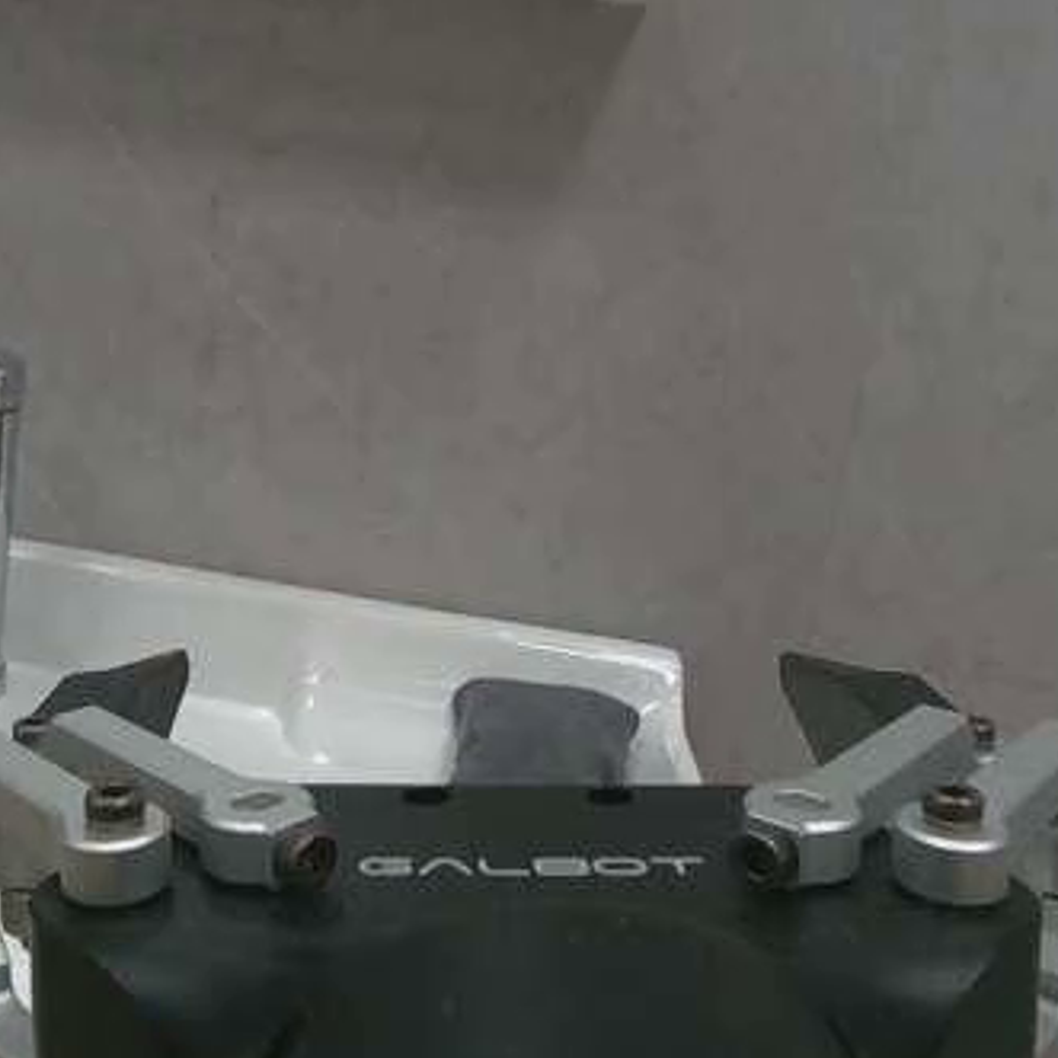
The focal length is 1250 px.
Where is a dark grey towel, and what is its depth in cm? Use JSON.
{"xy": [522, 733], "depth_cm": 61.7}
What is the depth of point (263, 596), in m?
0.714
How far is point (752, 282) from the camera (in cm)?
69.8
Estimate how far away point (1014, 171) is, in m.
0.685
